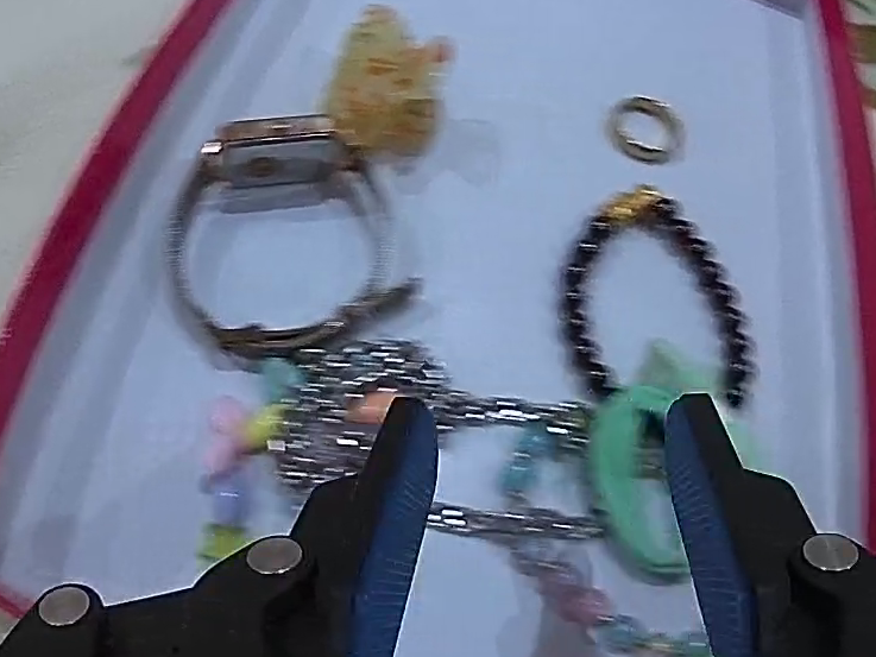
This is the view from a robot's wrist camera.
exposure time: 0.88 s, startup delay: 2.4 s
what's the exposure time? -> the exposure time is 0.88 s.
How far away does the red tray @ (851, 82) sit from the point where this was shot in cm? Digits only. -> 26.9
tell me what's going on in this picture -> a gripper is held over a tray of jewelry and small accessories, and the shot is a bit blurry.
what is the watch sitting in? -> it's in the tray with the red rim.
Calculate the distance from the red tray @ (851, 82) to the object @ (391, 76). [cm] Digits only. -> 17.4
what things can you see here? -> watch, ring, beaded bracelet, silver chain, colorful beads, green and yellow items
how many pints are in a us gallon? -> 8 pints
